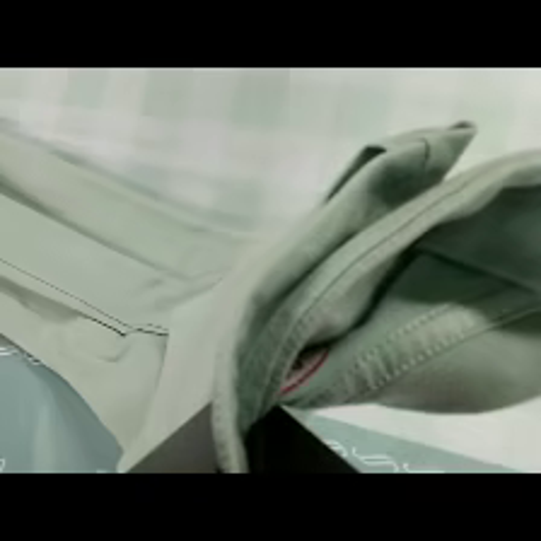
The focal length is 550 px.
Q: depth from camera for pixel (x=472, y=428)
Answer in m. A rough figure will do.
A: 0.35m
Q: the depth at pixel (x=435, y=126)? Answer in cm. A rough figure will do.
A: 37cm
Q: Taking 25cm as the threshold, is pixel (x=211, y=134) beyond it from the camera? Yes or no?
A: yes
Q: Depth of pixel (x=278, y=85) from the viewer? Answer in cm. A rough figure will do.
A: 40cm
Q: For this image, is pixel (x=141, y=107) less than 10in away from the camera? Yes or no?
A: no
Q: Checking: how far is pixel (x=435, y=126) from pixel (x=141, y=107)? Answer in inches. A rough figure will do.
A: 9in
